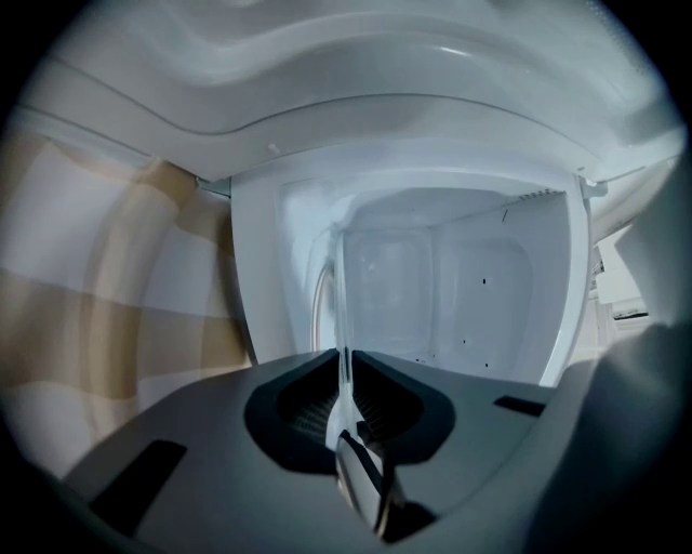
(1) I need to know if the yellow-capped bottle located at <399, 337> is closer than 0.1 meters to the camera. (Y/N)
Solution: No yellow-capped bottle visible
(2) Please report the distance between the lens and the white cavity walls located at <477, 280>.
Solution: 0.189 meters
